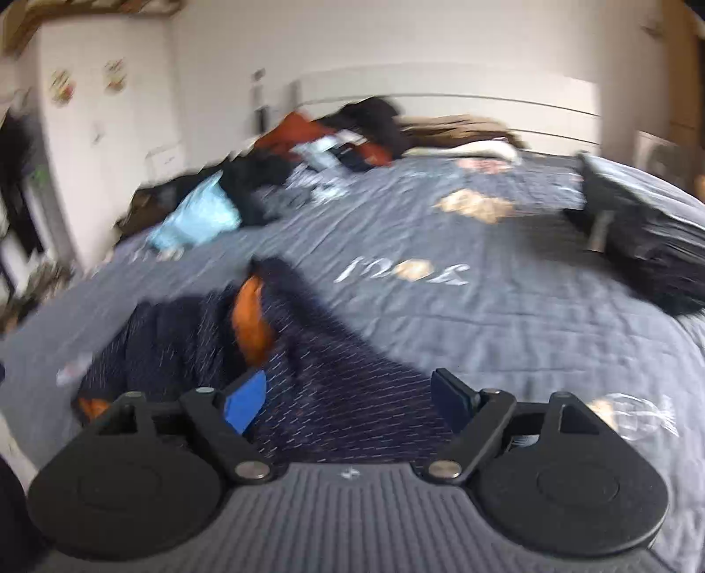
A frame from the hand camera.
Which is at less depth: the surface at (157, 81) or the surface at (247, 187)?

The surface at (247, 187).

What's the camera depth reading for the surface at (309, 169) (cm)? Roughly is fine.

Approx. 100 centimeters.

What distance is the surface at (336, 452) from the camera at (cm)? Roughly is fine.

Approx. 24 centimeters.

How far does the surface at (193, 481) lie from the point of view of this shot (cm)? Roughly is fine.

Approx. 5 centimeters.

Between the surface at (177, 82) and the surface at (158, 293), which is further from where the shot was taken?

The surface at (177, 82).

